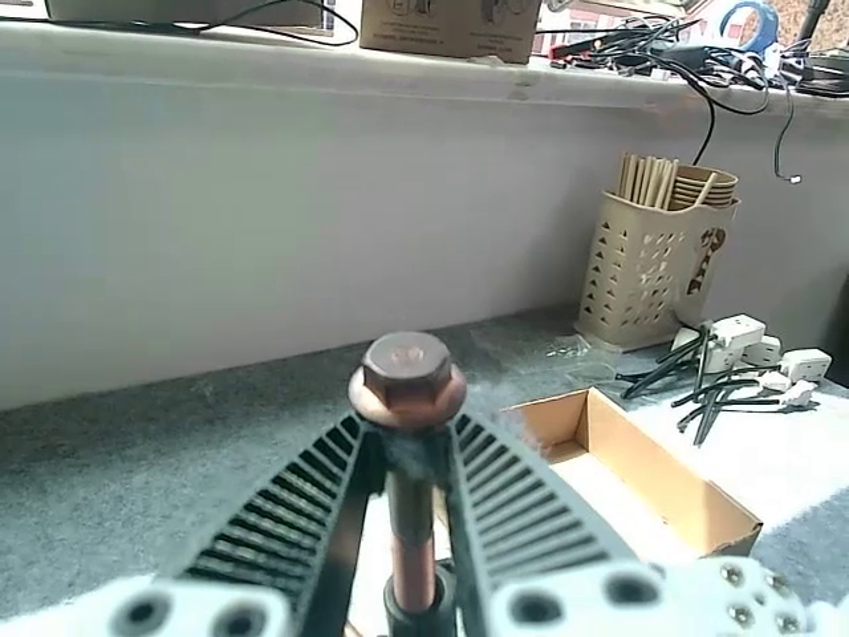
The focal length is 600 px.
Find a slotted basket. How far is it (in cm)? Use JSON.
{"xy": [653, 255], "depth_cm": 58.9}
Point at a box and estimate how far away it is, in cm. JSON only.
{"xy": [431, 27], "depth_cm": 47.9}
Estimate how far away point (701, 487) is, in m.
0.382
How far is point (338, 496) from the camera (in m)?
0.101
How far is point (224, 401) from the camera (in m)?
0.487
